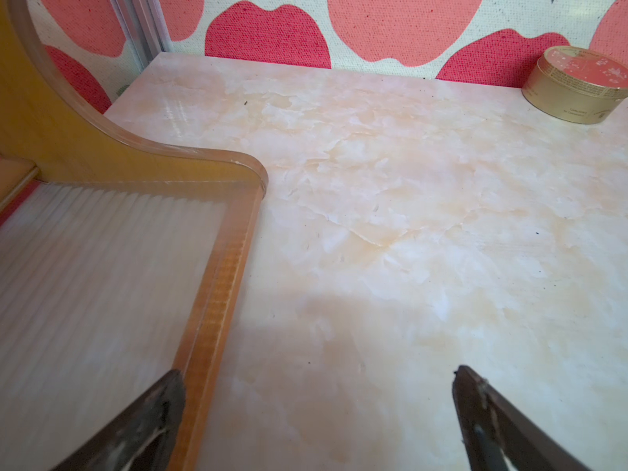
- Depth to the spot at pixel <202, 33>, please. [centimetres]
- Approximately 34.5 centimetres
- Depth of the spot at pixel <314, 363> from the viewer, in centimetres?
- Approximately 14.8 centimetres
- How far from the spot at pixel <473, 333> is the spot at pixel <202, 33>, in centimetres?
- Approximately 43.4 centimetres
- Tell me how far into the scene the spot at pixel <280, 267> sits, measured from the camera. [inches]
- Approximately 7.1 inches
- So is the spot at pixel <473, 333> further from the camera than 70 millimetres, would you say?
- Yep
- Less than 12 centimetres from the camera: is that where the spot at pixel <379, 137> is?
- Nope
